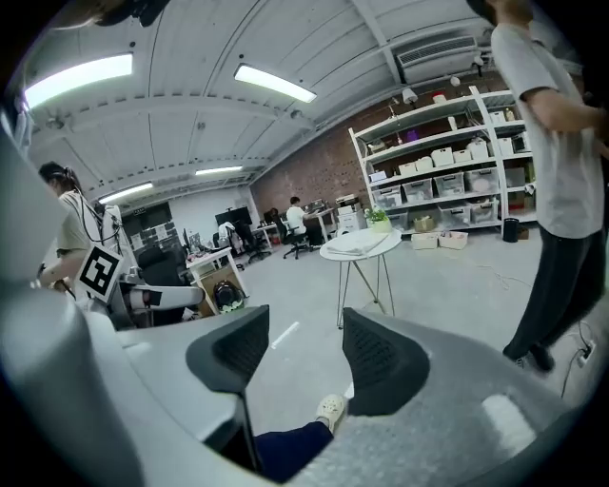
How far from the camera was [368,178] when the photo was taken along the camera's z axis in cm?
231.6

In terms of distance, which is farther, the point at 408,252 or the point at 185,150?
the point at 185,150

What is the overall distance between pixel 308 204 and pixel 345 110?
2321mm

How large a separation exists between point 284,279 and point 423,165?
2.662m

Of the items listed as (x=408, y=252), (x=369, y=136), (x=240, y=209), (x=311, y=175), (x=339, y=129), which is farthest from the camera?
(x=240, y=209)

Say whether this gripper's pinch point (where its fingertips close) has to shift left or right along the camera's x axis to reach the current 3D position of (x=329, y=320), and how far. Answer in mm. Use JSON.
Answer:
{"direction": "right", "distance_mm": 226}

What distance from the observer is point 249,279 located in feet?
8.438

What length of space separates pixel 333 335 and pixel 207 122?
131.20 inches

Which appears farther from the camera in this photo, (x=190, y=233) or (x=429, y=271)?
(x=190, y=233)

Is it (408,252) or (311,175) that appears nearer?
(408,252)

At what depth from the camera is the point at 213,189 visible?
451.8 centimetres

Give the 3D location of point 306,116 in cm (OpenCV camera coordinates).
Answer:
(6.5, -263.1, 259.1)

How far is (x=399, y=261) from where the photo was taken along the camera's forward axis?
1.597 m

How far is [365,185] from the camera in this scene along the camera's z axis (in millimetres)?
2699

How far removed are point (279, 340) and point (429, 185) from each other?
2466mm

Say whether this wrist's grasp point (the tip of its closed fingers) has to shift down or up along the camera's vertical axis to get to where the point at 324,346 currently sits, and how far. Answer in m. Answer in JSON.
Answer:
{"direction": "down", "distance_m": 0.724}

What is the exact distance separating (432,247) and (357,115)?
8.980 ft

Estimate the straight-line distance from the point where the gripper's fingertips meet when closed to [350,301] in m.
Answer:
1.358

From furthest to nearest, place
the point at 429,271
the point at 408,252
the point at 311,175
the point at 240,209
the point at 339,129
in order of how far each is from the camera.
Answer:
the point at 240,209 → the point at 311,175 → the point at 339,129 → the point at 408,252 → the point at 429,271

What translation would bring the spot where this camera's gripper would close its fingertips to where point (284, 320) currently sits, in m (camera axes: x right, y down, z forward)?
(-0.175, 0.745, 1.158)

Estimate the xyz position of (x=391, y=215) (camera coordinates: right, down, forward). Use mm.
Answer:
(1355, -337, 2011)

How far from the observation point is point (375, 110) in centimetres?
200.9

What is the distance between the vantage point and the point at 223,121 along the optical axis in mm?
1899

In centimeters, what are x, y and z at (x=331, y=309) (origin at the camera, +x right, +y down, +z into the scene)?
(25.6, 66.9, 123.3)

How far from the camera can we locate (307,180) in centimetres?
358.8

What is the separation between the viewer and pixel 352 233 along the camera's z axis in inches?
40.58

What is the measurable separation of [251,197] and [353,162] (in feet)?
13.799
